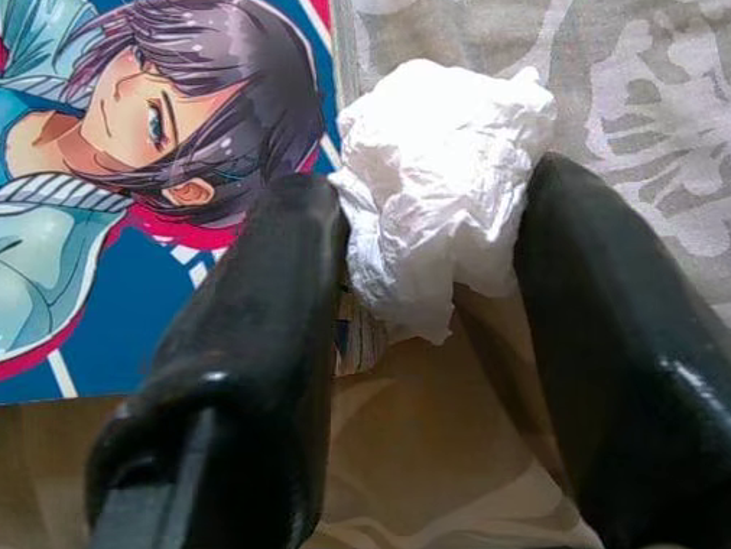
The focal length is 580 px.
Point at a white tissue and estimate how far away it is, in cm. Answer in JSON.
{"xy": [444, 143], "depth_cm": 8.9}
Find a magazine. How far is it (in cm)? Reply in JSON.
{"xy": [149, 64], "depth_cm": 11.3}
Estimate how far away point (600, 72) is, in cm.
11.2
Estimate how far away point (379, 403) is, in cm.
11.2
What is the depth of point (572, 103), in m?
0.109
